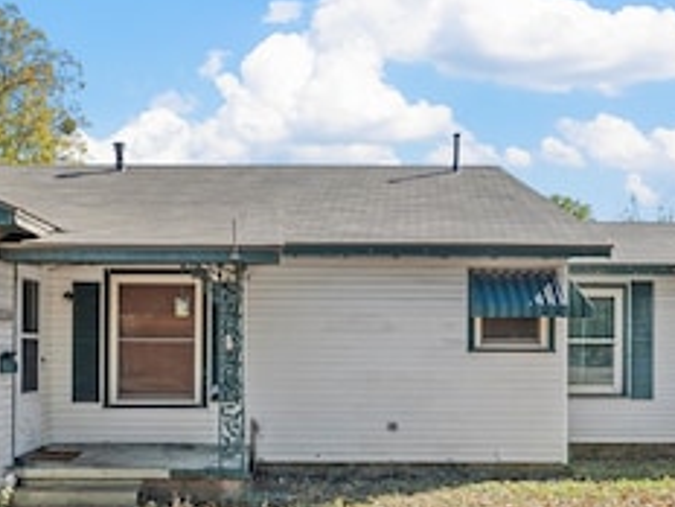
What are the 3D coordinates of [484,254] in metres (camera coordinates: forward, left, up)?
(11.37, -1.65, -0.05)

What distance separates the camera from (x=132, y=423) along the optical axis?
38.2 feet

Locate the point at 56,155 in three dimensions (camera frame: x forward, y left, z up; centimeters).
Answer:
(3478, 1006, 341)

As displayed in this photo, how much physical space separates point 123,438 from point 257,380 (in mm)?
1770

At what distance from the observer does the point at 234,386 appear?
1066 centimetres

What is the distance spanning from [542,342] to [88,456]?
558 cm

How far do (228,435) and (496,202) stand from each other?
16.5ft

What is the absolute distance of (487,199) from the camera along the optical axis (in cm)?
1366

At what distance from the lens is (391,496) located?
10.3 metres

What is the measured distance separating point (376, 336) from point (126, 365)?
3084 mm

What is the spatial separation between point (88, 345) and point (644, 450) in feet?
25.2

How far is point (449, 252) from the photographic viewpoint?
37.2 feet

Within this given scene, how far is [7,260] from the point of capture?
32.0 feet

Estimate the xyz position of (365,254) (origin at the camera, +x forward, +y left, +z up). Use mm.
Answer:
(11394, -293, -42)

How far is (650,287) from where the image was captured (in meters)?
13.8

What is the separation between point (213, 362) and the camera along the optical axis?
11.8m

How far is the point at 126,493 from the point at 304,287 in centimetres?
356

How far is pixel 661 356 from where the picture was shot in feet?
45.3
